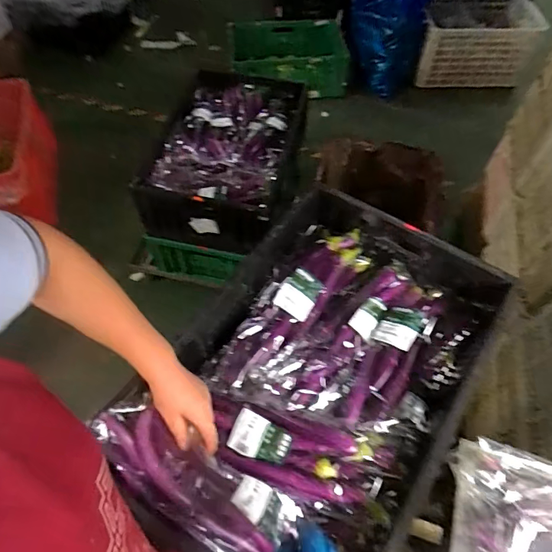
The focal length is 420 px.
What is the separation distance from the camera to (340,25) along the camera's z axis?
202.9 centimetres

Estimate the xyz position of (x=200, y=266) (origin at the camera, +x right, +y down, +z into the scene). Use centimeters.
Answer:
(-26.7, -3.4, 145.9)

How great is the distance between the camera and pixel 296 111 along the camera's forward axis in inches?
54.64

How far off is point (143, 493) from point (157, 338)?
192 millimetres

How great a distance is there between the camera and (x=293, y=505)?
0.545 metres

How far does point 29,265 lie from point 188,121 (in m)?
1.166

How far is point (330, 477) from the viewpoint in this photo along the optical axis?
553 mm

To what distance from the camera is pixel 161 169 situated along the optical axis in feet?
4.346

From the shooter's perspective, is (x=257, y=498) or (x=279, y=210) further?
(x=279, y=210)

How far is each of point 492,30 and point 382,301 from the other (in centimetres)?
183.8

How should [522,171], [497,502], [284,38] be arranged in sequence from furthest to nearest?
[284,38]
[522,171]
[497,502]

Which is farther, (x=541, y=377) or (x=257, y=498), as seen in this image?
(x=541, y=377)

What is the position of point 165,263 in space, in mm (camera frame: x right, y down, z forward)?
(-404, -46, 1514)

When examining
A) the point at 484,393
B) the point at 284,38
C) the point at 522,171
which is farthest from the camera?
the point at 284,38

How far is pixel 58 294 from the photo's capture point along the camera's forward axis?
0.445 meters

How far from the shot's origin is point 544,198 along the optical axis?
109.2cm

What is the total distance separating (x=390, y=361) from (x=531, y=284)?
25.61 inches

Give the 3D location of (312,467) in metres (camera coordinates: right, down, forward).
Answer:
(0.049, 0.259, 0.561)

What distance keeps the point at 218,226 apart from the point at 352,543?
0.908 metres

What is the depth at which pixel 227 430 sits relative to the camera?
0.588 meters

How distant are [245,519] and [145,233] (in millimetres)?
1036

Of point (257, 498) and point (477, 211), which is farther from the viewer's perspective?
point (477, 211)

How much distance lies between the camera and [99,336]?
1.576ft
